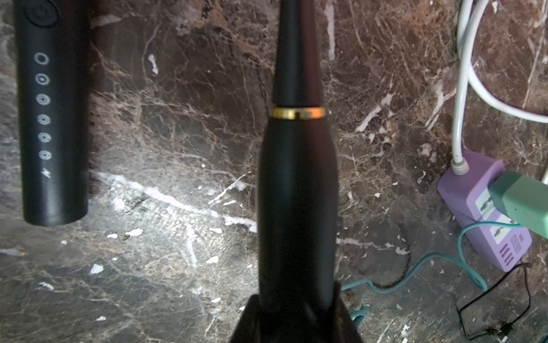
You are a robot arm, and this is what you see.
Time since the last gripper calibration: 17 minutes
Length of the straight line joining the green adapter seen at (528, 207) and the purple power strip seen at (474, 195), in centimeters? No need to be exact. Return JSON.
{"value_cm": 4}

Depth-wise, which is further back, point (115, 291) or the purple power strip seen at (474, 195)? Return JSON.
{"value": "purple power strip seen at (474, 195)"}

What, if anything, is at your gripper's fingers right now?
A black object with a gold band

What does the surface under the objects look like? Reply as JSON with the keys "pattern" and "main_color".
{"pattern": "marbled with pale veins", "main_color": "brown-gray"}

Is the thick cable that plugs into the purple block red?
No, the thick cable going into the purple block is white.

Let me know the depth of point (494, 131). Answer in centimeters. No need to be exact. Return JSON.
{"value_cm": 24}

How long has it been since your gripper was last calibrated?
It has been 17 minutes since my gripper was last calibrated.

